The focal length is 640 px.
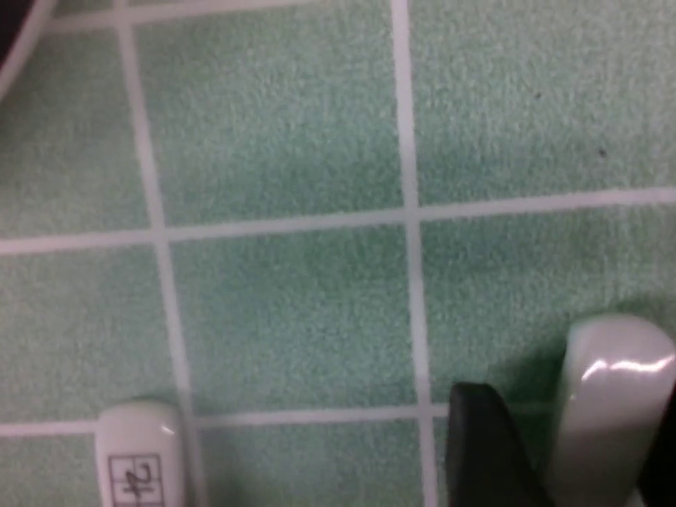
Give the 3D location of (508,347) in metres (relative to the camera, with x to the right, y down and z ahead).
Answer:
(0.031, 0.017, 0.117)

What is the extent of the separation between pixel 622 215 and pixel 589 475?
44 millimetres

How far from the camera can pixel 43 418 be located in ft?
0.431

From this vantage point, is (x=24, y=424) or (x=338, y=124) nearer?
(x=338, y=124)

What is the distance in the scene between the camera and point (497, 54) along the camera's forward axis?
0.344ft

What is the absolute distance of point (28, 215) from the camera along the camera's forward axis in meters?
0.121

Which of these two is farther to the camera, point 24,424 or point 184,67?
point 24,424

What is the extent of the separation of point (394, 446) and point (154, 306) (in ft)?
0.177

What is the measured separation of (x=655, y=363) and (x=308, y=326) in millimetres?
59

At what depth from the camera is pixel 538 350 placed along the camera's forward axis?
0.383 ft

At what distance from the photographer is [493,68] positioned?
0.106 m

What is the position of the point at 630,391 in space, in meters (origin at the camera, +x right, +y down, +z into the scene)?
(0.047, 0.022, 0.103)

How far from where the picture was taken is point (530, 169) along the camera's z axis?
109mm

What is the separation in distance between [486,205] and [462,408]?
0.114 ft

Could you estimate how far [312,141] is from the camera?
11.2 centimetres

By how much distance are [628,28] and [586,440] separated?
67 millimetres

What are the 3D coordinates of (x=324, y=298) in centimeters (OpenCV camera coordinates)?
(-0.3, 0.8, 11.9)

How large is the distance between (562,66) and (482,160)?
0.019 m

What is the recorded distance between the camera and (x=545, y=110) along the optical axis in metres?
0.106

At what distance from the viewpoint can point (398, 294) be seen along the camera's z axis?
11.7 centimetres

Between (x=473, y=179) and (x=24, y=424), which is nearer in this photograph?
(x=473, y=179)
